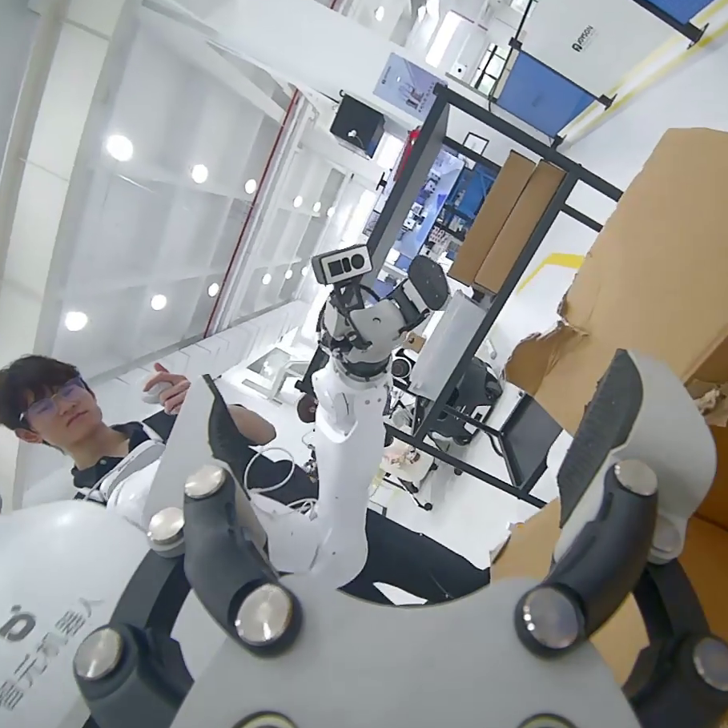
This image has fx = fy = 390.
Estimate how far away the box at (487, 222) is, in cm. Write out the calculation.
Physical span ≈ 32.7 cm
Edges: (456, 280), (524, 157)
Span in pixels = √((524 - 456)² + (280 - 157)²) = 141 px
Distance = focal length · physical span / span in pixels = 390 · 32.7 / 141 = 90.4 cm
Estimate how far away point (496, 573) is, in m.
0.315
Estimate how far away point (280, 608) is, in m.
0.056
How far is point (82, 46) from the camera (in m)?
2.621
